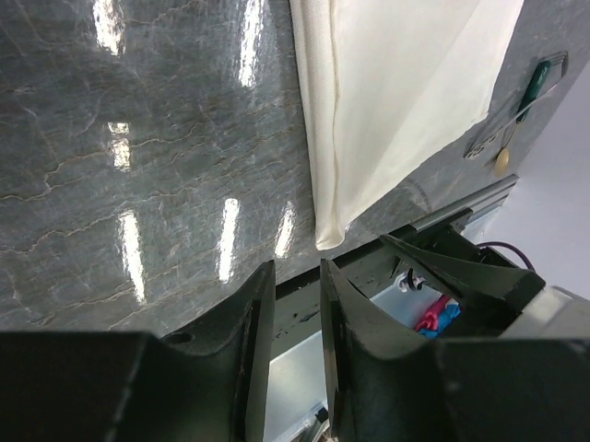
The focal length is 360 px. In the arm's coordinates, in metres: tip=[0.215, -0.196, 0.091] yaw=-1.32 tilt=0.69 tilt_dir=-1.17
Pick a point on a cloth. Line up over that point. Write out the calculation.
Cloth: pixel (398, 74)
Spot straight below the gripper: (197, 171)
Offset right in the picture ≈ 0.164 m
Offset up in the picture ≈ 0.011 m
Picture right, in the arm's axes = (cos(yaw), sin(yaw)) = (cos(-1.32), sin(-1.32)) = (0.248, -0.969)
Picture up, in the arm's axes = (-sin(yaw), cos(yaw)) = (0.969, 0.248)
Move = offset right × picture right + offset up × picture up = 0.164 × (0.248, -0.969) + 0.011 × (0.969, 0.248) = (0.051, -0.156) m
Goal = tip + move = (0.215, -0.196) + (0.051, -0.156) = (0.266, -0.352) m
Length of the move = √(0.051² + (-0.156)²) = 0.164 m
Lined up before the move (within 0.02 m)? 0.164 ≥ 0.02, so no
